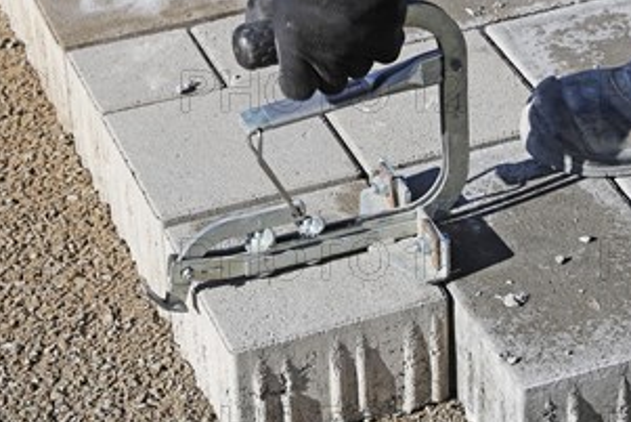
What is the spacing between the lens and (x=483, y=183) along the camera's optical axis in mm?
3565

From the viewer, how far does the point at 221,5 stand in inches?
164

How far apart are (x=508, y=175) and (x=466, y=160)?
0.75 ft

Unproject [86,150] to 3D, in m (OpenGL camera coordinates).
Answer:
(-0.45, 0.12, -4.05)

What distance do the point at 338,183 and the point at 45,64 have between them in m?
0.93

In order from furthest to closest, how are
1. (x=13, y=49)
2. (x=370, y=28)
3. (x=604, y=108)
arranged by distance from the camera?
1. (x=13, y=49)
2. (x=604, y=108)
3. (x=370, y=28)

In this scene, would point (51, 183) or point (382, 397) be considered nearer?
point (382, 397)

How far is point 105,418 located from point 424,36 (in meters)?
1.04

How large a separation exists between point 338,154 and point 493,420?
65 centimetres

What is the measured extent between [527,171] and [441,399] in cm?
45

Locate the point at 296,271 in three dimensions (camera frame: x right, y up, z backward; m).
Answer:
(-0.03, -0.10, -3.39)

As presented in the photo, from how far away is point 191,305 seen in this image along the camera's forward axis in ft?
11.1

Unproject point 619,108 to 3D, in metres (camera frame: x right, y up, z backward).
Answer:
(0.53, 0.18, -3.56)

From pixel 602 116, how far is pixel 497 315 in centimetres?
48

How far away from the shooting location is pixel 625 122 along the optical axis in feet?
11.6

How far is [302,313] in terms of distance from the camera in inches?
130

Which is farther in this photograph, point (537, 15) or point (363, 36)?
point (537, 15)

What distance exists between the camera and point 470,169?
3617 mm

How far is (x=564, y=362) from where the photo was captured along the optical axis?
317 cm

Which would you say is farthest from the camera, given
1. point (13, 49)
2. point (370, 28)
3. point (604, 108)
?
point (13, 49)

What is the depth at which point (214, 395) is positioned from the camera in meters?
3.41

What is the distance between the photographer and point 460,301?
3301mm
